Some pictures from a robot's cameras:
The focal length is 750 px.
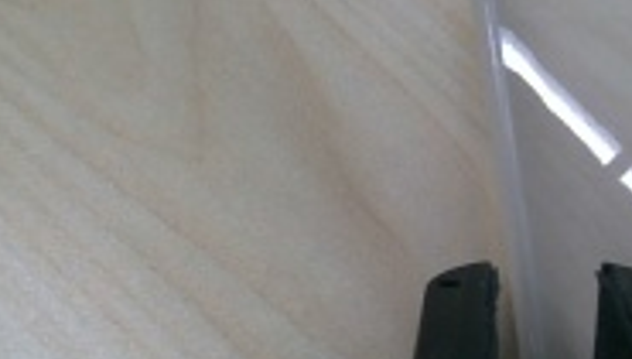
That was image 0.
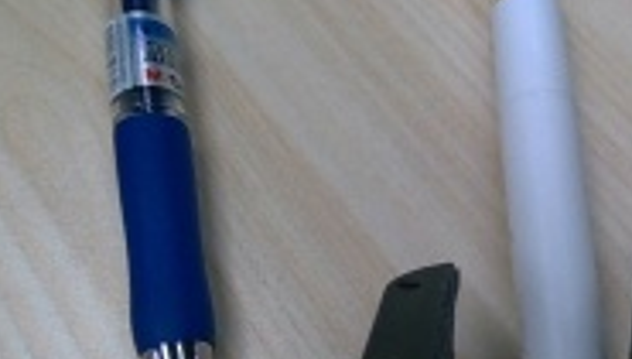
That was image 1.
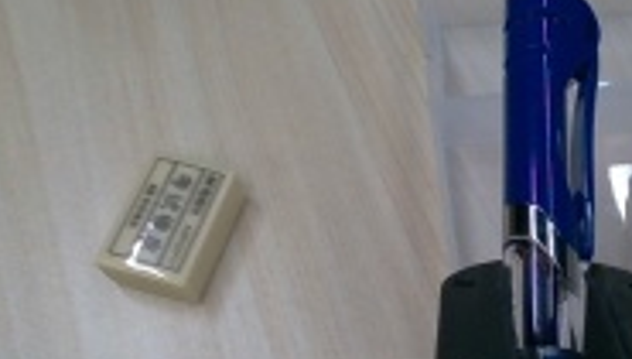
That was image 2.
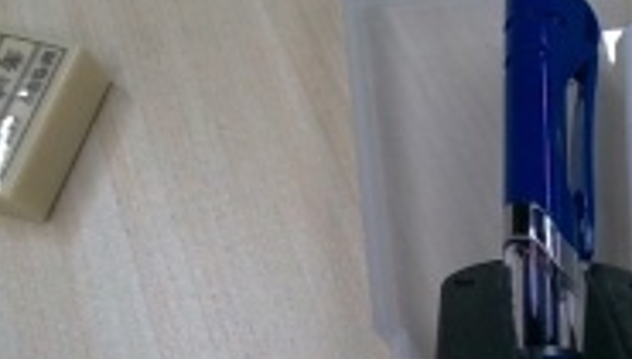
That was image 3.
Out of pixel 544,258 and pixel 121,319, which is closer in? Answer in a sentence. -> The closer one is pixel 544,258.
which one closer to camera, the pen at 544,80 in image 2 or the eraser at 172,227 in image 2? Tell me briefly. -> The pen, it seems.
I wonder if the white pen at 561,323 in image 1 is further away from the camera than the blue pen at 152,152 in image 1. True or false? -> False.
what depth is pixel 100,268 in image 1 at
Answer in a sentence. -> The depth is 12.9 cm.
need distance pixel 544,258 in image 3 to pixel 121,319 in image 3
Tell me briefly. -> Straight line: 8.2 cm.
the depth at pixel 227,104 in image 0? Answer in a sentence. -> Its depth is about 13.1 cm.
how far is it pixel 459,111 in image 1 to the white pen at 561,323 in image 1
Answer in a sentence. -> They're about 5.4 cm apart.
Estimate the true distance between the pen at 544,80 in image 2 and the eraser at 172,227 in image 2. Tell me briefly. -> About 10.8 cm apart.
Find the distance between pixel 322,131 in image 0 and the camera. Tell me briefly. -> 12.7 cm or so.
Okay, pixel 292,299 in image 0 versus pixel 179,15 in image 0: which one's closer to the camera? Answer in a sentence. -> Pixel 292,299 in image 0 is closest.
